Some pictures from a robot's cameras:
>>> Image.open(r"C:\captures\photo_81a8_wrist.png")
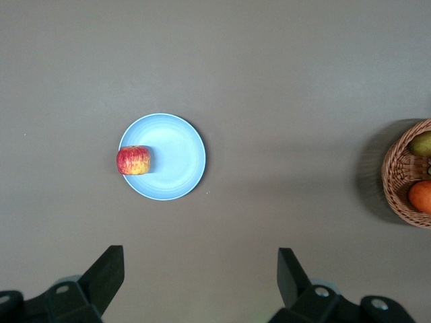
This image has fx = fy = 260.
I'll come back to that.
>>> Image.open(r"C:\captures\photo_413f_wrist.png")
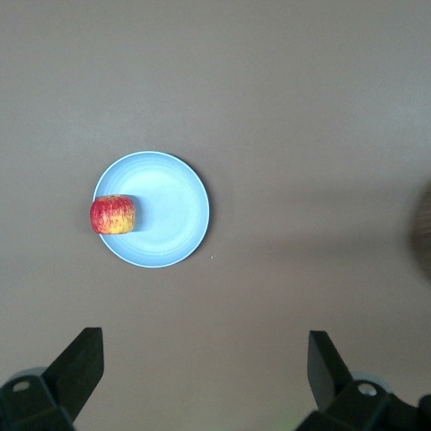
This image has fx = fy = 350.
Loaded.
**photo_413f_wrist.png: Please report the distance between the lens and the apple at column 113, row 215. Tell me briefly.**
54.7 centimetres.

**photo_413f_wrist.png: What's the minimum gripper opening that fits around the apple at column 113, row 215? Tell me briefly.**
That'd be about 7.0 centimetres.

